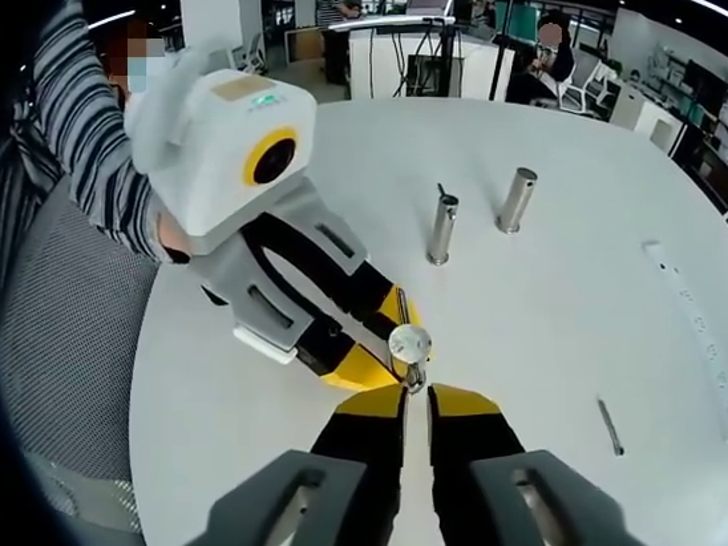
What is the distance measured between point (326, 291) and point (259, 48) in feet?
14.42

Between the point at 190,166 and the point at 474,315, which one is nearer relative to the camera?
the point at 190,166

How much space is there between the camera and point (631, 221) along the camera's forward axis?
24.8 cm

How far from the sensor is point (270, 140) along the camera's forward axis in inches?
3.52

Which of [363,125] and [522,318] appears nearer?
[522,318]

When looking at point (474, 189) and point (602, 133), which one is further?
point (602, 133)

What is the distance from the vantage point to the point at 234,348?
192mm

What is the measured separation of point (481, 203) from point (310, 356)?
0.767 feet

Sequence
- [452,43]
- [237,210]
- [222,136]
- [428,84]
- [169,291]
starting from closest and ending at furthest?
[222,136] → [237,210] → [169,291] → [452,43] → [428,84]

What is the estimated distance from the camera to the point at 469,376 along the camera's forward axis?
169 millimetres

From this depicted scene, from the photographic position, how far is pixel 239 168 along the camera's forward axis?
8.9 cm

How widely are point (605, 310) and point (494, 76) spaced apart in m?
1.81

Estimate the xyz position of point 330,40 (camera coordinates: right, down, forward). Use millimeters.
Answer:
(-555, -2921, 2661)

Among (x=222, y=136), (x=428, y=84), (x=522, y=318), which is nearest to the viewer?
(x=222, y=136)

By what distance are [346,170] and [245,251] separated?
222mm

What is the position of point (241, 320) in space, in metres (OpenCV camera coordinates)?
(-0.057, 0.022, 0.119)

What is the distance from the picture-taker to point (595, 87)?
191.8 cm

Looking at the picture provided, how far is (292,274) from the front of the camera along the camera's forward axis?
231 millimetres

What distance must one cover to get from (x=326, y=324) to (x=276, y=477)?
0.288 feet

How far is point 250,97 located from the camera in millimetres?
79

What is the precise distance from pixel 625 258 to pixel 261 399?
0.38 meters

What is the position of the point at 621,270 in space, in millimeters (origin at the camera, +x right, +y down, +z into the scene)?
(268, 0, 205)

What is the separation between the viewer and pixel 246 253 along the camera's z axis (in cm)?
12.9
